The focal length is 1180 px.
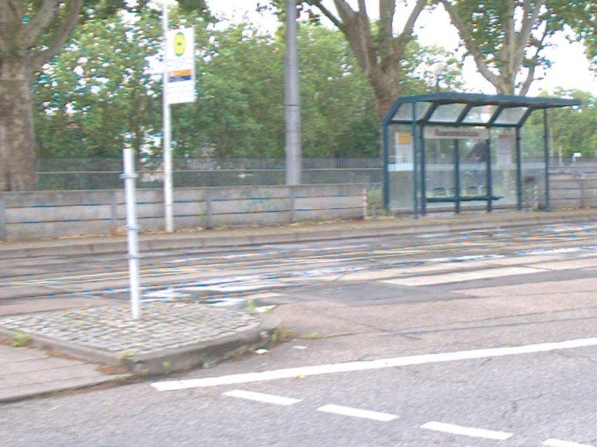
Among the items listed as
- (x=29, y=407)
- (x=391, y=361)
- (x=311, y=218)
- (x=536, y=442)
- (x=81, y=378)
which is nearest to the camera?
(x=536, y=442)

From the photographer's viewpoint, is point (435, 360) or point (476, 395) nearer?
point (476, 395)

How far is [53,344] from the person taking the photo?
27.1 feet

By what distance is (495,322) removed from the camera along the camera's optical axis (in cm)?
960

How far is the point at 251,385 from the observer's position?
24.0ft

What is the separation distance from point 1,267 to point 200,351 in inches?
295

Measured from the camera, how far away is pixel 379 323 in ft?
31.6

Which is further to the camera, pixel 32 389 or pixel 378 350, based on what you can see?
pixel 378 350

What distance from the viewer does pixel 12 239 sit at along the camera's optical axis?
64.3 feet

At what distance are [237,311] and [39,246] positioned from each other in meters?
8.56

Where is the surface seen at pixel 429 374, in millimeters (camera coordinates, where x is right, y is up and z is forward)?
(846, -926, 7579)

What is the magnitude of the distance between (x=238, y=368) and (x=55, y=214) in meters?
13.3

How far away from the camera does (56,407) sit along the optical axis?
6805 mm

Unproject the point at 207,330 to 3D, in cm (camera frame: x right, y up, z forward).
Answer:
(-64, -73, 858)

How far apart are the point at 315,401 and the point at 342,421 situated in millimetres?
483

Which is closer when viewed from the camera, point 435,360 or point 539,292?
point 435,360

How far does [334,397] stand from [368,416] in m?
0.54

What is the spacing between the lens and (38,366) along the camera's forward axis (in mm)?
7677

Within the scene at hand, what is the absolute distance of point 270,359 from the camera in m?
8.13

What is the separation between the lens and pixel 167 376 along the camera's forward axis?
7.59m

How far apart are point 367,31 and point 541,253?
17540mm

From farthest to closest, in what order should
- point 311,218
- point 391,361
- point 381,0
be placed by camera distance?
point 381,0, point 311,218, point 391,361

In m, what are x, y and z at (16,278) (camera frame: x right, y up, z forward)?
(-3.05, -0.57, 13.27)
